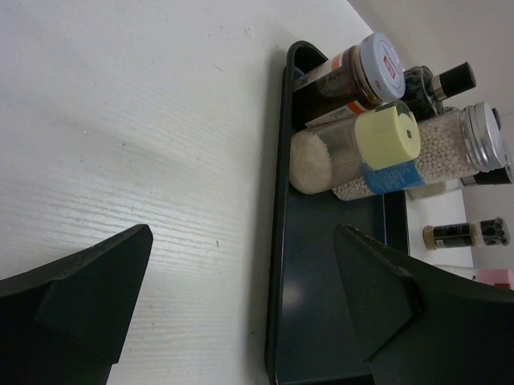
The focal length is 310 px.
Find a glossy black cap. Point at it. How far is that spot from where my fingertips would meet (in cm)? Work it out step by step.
Where the fingertips would meet: pixel (241, 231), depth ≈ 14.9 cm
Glossy black cap: pixel (458, 79), depth ≈ 28.3 cm
Ahead = object depth − fingertip depth = 28.3 − 14.9 = 13.4 cm
Right of the fingertips ≈ 19.4 cm
Down from the fingertips ≈ -12.4 cm
Distance = √(ahead² + right² + down²) = √(13.4² + 19.4² + (-12.4)²) = 26.6 cm
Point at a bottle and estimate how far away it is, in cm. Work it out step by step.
Pixel: (334, 152)
Edges: (343, 119), (360, 175)
Size in the image = √((360 − 343)² + (175 − 119)²) = 59 px
Real size ≈ 5.0 cm
Depth = focal length × real size / size in the image = 310 × 5.0 / 59 = 26.3 cm
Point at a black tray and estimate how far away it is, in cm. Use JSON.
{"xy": [311, 344], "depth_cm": 27.6}
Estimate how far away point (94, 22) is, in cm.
20.0
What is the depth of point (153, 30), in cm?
23.0
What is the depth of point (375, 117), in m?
0.239
